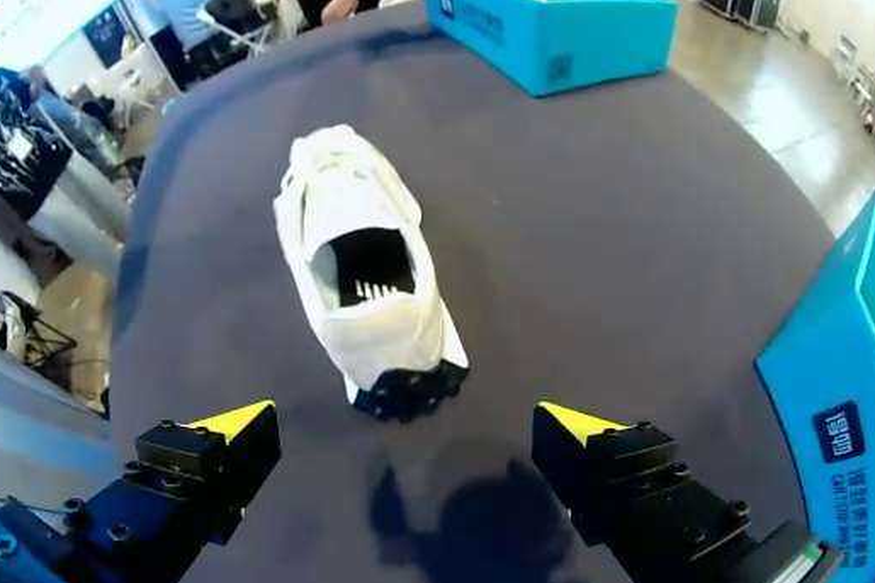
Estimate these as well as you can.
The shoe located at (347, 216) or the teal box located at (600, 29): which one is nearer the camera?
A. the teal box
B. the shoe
B
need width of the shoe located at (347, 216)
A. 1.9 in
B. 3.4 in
B
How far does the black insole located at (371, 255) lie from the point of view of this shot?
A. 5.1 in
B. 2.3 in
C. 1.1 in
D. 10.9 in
D
